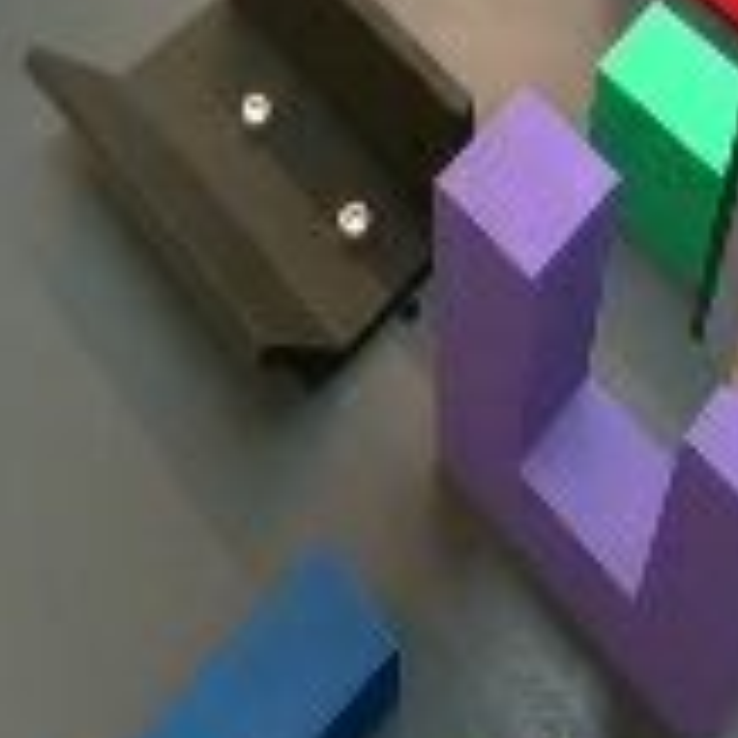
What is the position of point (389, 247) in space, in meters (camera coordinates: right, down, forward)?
(0.007, -0.030, 0.342)

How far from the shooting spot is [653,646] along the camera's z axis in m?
0.266

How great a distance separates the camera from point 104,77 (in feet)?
1.208

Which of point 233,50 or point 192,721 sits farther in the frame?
point 233,50

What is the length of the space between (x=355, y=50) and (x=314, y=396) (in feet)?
0.277

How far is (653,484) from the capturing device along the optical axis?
0.273 metres

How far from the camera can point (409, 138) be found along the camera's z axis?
33.7 centimetres

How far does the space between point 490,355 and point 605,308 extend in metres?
0.093

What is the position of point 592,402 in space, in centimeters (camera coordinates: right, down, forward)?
(6.1, 0.7, 28.4)

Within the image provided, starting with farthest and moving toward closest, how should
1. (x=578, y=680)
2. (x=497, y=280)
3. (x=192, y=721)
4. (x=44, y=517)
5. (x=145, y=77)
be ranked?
(x=145, y=77)
(x=44, y=517)
(x=578, y=680)
(x=192, y=721)
(x=497, y=280)

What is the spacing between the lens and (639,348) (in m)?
0.329

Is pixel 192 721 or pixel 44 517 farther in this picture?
pixel 44 517

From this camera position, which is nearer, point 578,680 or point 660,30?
point 578,680

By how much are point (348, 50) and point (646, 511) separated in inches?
5.93

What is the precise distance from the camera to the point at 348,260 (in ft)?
1.120

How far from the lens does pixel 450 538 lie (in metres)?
0.309

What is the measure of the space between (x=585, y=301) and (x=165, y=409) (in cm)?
14.0

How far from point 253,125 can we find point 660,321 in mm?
144

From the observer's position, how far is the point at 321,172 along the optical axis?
1.169 feet

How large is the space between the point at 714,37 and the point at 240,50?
0.569ft

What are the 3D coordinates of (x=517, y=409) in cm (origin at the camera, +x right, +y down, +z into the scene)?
(3.7, 0.7, 26.1)

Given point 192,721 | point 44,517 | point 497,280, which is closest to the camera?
point 497,280

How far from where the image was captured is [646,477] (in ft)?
0.898
